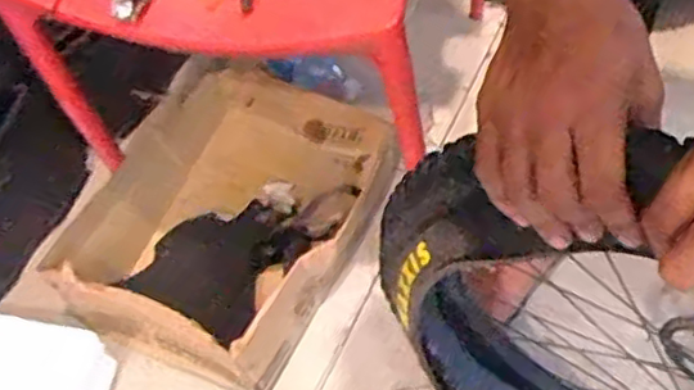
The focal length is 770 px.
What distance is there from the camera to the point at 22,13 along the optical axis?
2.820 feet

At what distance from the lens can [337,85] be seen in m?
1.188

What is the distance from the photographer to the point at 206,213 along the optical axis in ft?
3.780

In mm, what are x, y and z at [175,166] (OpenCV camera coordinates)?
(-240, -39, 1158)

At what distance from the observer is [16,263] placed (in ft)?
3.810

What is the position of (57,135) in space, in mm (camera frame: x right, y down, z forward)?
(-396, -80, 1156)

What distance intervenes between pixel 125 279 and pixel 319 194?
29.1 cm

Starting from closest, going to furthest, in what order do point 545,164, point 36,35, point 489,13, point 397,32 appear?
point 545,164 < point 397,32 < point 36,35 < point 489,13

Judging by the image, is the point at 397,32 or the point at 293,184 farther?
the point at 293,184

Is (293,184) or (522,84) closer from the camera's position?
(522,84)

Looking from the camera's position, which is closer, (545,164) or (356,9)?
(545,164)

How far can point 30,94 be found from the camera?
1.097 m

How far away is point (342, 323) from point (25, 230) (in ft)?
1.542

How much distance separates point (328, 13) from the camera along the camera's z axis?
0.747 m

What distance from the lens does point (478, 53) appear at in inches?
49.64

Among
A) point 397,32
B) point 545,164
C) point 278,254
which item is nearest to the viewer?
point 545,164

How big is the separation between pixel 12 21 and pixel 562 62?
0.657 meters

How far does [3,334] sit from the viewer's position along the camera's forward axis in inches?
41.60

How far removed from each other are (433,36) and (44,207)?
626 mm

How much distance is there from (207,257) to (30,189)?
0.880 ft

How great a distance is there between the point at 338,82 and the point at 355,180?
0.151 m

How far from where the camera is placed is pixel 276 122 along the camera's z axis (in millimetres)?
1078

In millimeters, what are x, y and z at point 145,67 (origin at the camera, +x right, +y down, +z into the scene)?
(-295, -189, 1236)
